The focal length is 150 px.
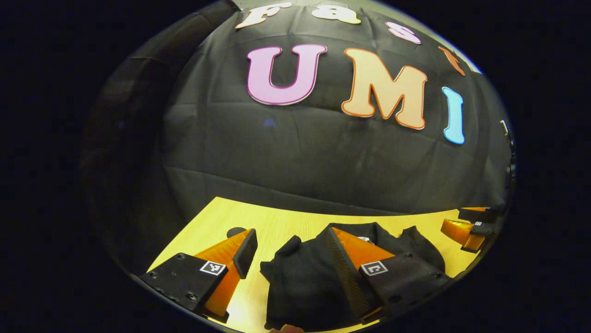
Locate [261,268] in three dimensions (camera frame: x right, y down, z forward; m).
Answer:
(-0.058, 0.195, 0.192)

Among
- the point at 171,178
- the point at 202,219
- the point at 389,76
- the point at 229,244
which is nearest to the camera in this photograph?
the point at 229,244

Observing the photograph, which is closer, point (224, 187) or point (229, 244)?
point (229, 244)

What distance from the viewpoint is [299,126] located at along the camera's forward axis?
45.7 cm

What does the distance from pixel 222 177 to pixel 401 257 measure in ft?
1.966

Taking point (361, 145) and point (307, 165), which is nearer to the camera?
point (361, 145)

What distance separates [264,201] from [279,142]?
0.868 feet

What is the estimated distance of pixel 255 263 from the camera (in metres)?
0.201

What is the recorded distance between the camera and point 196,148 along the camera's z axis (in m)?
0.500

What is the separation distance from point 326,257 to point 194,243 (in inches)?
10.15

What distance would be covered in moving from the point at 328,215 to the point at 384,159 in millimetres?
276

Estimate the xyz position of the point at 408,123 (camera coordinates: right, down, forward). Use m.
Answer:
(0.394, -0.177, 0.373)

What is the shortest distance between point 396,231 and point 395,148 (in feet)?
0.983

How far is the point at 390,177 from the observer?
432 millimetres

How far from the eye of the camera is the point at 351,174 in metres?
0.466

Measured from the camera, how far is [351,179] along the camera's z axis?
1.547 feet

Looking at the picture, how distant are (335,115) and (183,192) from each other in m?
0.731

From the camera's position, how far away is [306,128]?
1.489ft

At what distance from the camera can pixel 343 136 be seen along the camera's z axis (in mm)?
436

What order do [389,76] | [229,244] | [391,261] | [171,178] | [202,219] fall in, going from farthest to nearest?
[171,178] > [389,76] > [202,219] > [229,244] > [391,261]

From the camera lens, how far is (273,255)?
22.6cm

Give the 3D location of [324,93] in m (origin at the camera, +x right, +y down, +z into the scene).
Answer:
(0.093, -0.272, 0.407)
